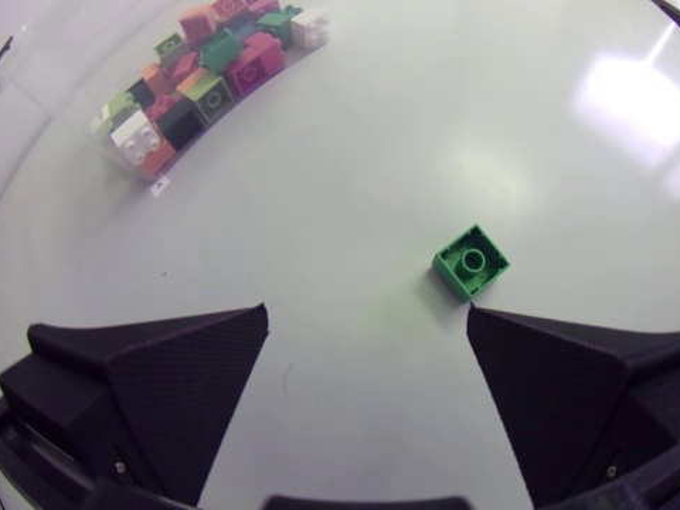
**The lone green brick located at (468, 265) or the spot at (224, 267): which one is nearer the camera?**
The lone green brick located at (468, 265) is the nearer one.

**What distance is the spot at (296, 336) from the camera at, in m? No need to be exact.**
Maybe 0.19 metres.

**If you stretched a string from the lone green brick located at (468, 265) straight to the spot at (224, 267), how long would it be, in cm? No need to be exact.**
About 16 centimetres, straight-line.

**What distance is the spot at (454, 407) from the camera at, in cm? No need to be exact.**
I'd say 16 centimetres.

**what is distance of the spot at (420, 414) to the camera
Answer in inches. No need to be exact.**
It's roughly 6 inches from the lens.

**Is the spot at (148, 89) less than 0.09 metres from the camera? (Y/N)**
N

